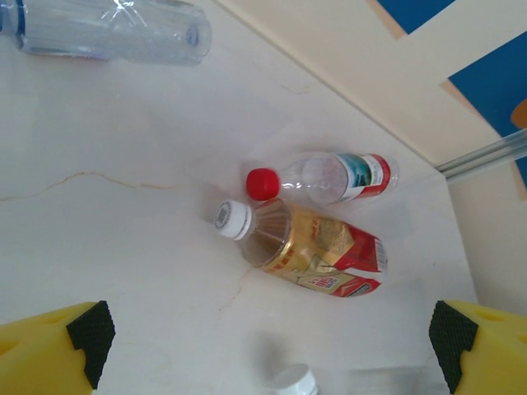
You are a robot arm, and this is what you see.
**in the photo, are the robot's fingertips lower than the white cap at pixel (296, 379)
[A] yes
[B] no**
B

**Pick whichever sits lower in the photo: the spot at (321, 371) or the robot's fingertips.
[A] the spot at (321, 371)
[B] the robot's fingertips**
A

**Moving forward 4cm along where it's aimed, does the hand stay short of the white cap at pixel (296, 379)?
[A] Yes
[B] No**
A

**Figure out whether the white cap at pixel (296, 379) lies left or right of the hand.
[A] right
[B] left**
A

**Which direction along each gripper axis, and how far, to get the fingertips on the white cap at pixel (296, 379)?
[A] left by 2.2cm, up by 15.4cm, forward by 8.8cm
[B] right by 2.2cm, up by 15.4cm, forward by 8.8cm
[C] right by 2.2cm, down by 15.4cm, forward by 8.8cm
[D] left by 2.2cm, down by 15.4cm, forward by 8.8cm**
C

